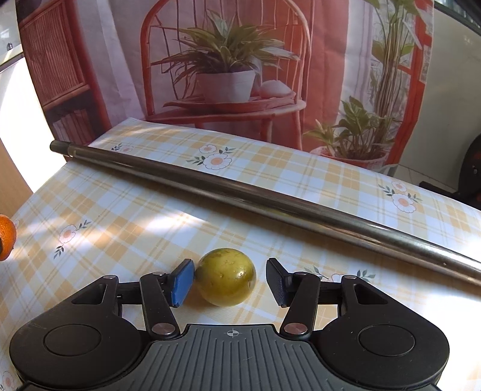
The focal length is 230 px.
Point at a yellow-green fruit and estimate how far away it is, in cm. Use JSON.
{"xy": [226, 272], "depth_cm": 15.3}
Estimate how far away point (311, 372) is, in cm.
3.9
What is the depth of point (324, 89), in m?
0.517
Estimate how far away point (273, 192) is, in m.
0.219
